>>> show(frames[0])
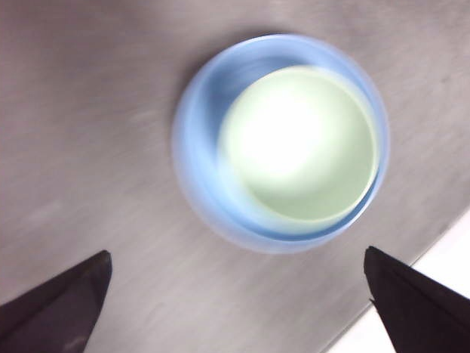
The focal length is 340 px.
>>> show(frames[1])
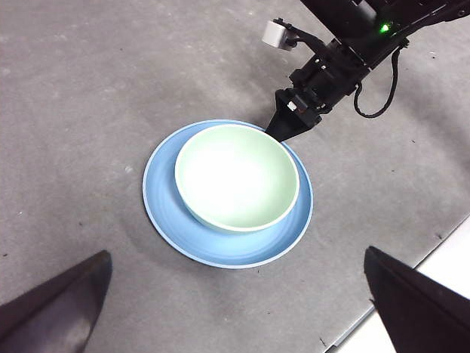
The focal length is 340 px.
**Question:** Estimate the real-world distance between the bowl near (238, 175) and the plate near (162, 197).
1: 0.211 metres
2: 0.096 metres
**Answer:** 2: 0.096 metres

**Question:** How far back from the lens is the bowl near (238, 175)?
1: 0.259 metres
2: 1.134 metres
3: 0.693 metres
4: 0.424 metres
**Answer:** 4: 0.424 metres

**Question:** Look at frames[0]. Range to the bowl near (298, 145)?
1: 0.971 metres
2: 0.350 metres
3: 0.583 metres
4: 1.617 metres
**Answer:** 2: 0.350 metres

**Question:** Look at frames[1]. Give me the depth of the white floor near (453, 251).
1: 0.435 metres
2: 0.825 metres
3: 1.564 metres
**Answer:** 1: 0.435 metres

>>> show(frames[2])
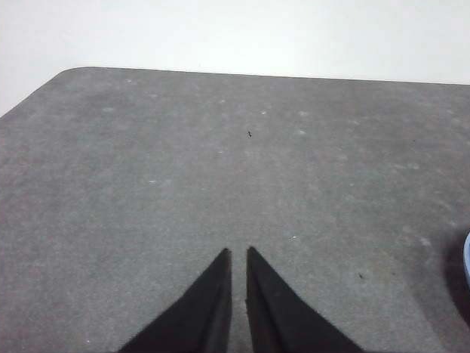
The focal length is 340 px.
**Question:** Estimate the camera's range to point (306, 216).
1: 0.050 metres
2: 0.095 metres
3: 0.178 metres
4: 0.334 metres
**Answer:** 4: 0.334 metres

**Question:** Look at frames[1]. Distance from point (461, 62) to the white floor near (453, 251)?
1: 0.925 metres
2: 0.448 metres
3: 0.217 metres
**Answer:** 2: 0.448 metres

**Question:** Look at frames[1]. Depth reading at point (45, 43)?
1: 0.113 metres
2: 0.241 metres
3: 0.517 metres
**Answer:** 3: 0.517 metres

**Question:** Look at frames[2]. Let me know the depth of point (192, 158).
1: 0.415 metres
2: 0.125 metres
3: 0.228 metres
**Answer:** 1: 0.415 metres

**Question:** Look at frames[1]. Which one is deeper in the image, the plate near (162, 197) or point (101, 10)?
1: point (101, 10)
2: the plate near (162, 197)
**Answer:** 1: point (101, 10)

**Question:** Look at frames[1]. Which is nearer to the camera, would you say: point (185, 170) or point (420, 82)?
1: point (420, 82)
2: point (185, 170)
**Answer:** 2: point (185, 170)

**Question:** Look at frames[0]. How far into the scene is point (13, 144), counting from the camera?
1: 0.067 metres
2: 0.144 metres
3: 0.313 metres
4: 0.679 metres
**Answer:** 3: 0.313 metres

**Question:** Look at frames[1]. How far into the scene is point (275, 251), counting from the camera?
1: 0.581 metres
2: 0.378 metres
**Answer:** 2: 0.378 metres

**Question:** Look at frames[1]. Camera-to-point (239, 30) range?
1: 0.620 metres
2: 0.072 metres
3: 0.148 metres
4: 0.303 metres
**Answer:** 1: 0.620 metres

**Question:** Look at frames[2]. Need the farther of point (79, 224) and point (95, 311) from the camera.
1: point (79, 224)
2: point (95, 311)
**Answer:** 1: point (79, 224)

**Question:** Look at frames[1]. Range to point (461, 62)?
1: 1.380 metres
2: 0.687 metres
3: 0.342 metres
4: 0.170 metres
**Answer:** 2: 0.687 metres

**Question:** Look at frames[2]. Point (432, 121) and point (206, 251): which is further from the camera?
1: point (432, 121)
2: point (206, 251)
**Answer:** 1: point (432, 121)

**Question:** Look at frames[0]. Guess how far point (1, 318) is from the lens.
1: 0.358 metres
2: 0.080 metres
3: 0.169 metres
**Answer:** 2: 0.080 metres

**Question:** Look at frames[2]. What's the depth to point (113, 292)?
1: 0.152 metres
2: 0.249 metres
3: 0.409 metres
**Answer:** 2: 0.249 metres

